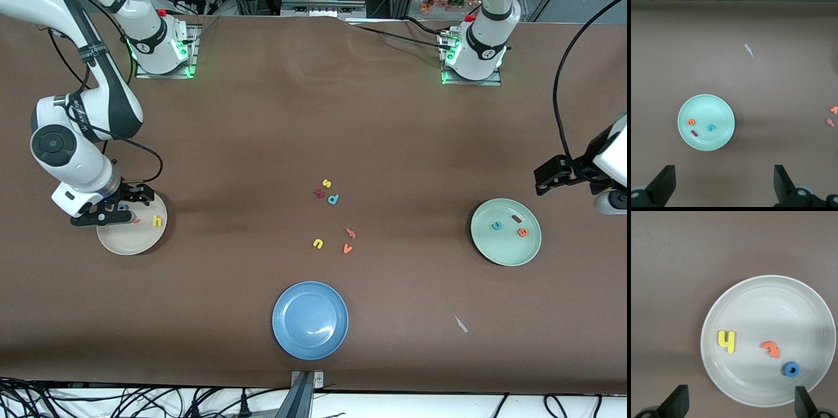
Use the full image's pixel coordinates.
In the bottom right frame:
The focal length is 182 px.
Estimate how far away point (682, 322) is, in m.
0.27
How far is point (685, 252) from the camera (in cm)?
25.1
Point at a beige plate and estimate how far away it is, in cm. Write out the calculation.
Location: (791, 311)
Opposite edges: (709, 375), (827, 305)
Span in the image = √((827 − 709)² + (375 − 305)²) = 137 px
True span ≈ 19.7 cm
Depth = focal length × true span ÷ span in the image = 182 × 19.7 ÷ 137 = 26.2 cm
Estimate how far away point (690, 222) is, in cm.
24.5
